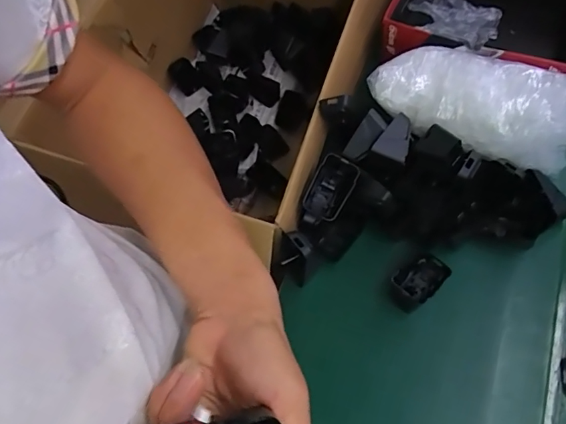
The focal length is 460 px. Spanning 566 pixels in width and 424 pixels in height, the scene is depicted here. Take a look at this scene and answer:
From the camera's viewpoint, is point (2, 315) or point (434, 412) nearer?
point (2, 315)

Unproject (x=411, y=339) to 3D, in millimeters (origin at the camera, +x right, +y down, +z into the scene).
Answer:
(141, 139, 496)

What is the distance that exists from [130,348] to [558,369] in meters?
0.433

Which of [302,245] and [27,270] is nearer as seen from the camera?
[27,270]

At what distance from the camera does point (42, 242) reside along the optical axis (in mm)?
244

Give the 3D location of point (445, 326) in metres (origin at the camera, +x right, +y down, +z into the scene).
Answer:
(0.177, 0.124, 0.491)

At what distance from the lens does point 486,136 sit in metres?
0.506

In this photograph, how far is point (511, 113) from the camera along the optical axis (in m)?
0.485

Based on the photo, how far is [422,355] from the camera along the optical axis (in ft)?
1.602

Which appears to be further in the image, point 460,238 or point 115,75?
point 460,238

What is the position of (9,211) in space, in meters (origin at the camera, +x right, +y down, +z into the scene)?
(-0.131, 0.000, 0.234)

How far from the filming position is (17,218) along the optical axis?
0.235 metres

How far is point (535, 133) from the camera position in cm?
47.5

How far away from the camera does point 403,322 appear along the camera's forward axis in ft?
1.657

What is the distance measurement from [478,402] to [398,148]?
11.04 inches

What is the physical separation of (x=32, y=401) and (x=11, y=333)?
0.106ft

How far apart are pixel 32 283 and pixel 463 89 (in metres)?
0.455

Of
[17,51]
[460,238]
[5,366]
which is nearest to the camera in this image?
[5,366]

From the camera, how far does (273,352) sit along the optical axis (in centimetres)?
25.7

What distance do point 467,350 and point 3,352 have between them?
1.383ft

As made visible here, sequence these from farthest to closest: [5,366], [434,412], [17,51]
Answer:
[434,412]
[17,51]
[5,366]

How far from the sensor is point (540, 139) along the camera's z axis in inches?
18.64

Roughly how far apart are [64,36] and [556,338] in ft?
1.724
